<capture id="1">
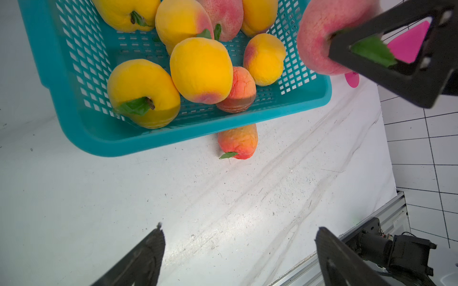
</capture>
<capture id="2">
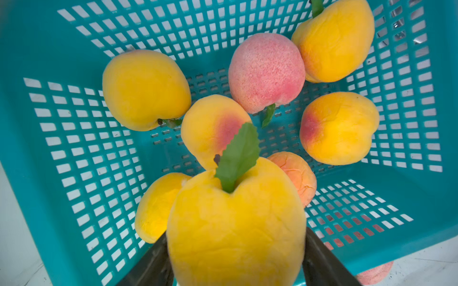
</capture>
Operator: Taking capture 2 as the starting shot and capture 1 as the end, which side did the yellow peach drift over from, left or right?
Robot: right
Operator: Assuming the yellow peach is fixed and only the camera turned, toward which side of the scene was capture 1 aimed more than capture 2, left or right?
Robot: right
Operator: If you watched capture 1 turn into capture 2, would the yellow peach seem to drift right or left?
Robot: right
